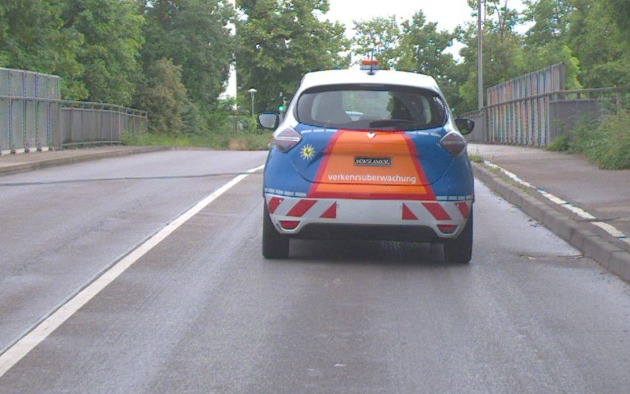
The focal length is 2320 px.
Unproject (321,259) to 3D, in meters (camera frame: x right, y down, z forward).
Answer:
(0.05, 0.48, 17.89)

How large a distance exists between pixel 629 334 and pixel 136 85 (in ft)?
191

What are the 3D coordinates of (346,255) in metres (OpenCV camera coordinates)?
(0.26, 0.48, 19.24)

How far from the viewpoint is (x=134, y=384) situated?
11195 millimetres

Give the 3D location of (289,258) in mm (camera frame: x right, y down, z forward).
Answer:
(-192, 475, 17933)

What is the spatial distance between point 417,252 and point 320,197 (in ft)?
2.80

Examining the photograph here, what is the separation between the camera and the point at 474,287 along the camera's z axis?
1706 centimetres

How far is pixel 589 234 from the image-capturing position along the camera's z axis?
70.9ft

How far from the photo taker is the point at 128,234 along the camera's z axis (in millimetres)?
21353

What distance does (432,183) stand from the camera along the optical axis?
17.7 meters

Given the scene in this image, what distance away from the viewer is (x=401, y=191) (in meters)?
17.7

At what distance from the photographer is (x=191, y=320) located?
14.2m

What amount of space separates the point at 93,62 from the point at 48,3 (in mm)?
2775

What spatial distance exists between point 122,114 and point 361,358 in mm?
53044

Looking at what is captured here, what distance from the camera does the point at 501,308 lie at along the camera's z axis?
15.2 m

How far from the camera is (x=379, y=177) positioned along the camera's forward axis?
57.9 feet
